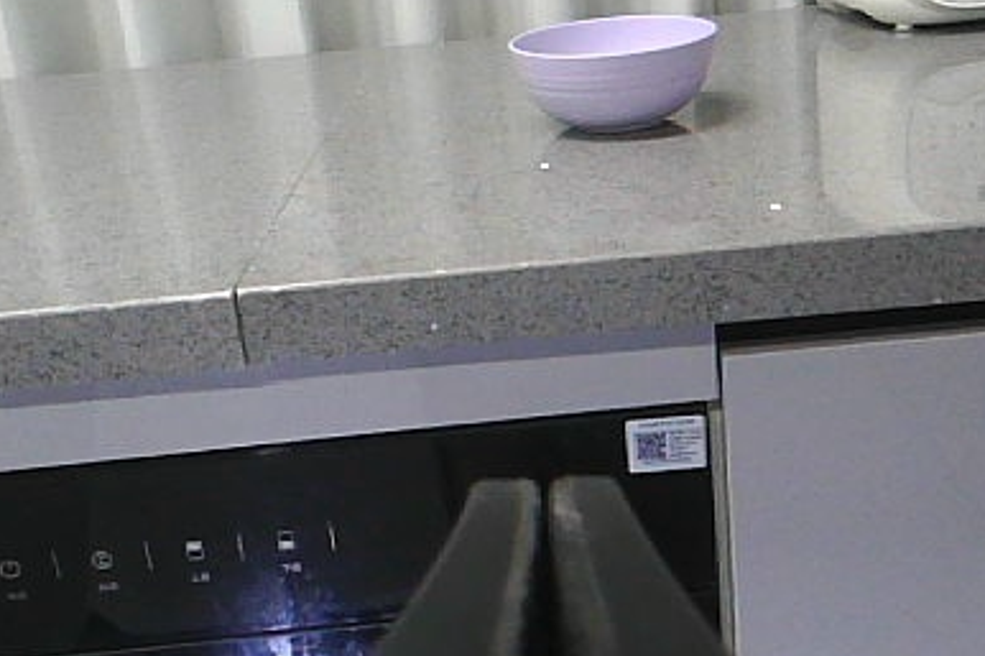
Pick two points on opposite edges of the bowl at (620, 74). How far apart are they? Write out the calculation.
True size ~ 11.6 cm
Edges: (519, 74), (705, 74)
Apparent size = 705 - 519 = 186 px
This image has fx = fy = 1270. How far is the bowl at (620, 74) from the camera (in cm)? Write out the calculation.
Depth = focal length * true size / apparent size = 1270 * 11.6 / 186 = 79.2 cm
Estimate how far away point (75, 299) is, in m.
0.61
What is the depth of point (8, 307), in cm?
62.4
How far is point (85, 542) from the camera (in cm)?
68.1
